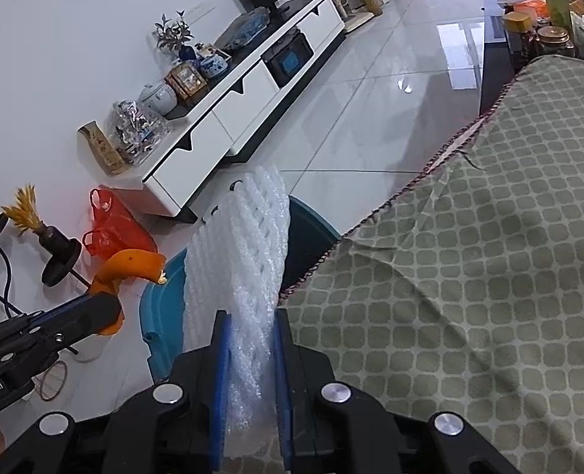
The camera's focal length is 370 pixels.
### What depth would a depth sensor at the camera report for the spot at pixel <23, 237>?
1.2 meters

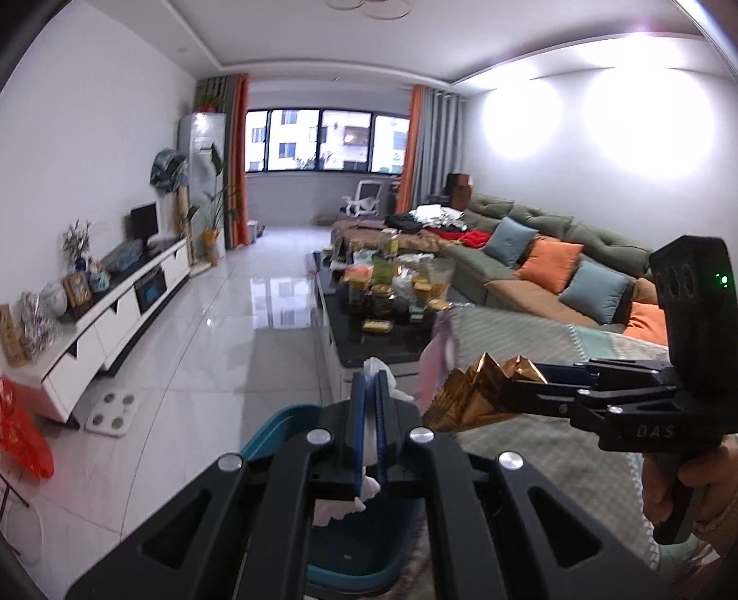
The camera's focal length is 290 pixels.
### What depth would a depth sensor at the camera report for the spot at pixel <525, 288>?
1.6 meters

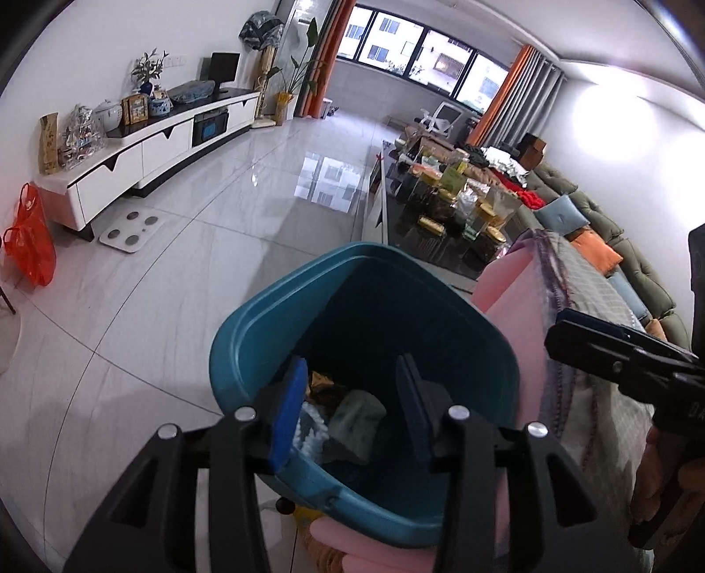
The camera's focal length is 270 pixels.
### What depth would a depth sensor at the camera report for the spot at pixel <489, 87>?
2.8 meters

